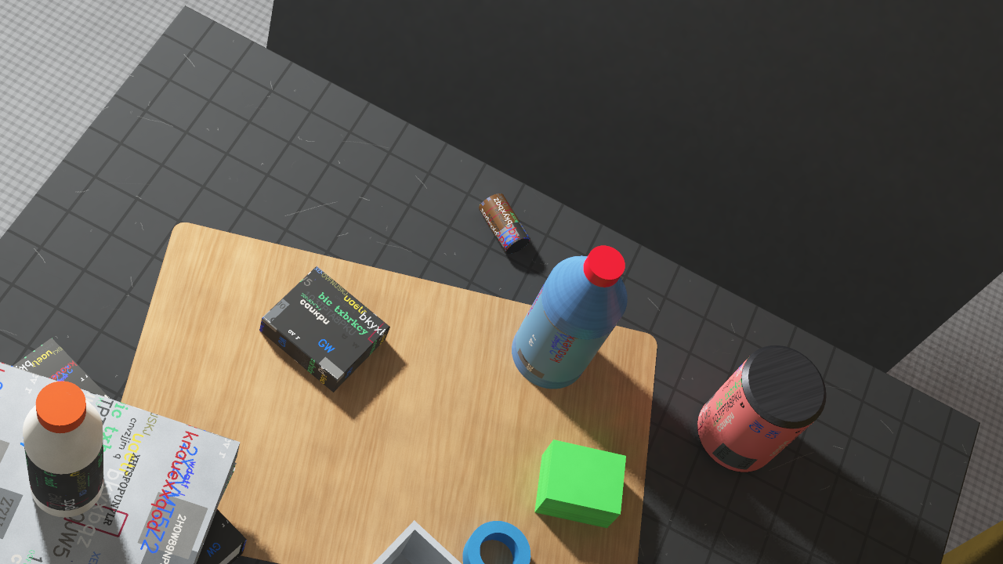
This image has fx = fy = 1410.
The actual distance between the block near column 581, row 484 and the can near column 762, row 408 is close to 0.158 metres.
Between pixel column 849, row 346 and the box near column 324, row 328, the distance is 0.792 metres.
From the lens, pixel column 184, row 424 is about 1.044 metres away.
